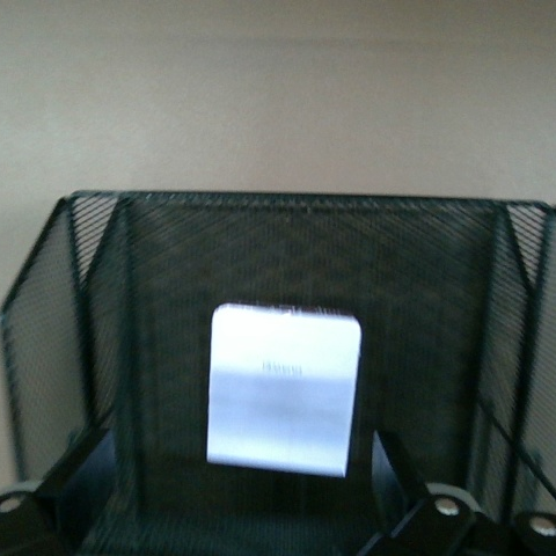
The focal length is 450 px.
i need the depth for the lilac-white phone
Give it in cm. 22.8
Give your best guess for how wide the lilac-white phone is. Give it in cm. 7.6
